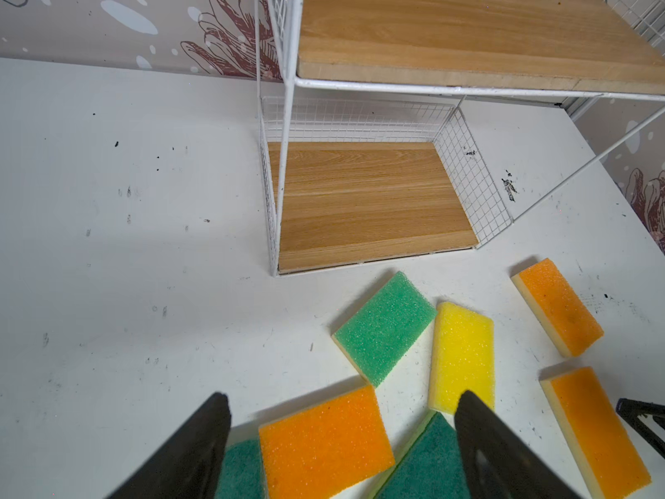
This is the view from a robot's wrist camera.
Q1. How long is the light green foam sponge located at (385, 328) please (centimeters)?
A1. Roughly 11.6 centimeters at its longest.

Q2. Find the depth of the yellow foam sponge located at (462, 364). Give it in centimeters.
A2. I'd say 32.3 centimeters.

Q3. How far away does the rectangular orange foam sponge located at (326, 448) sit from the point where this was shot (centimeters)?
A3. Roughly 26.0 centimeters from the viewpoint.

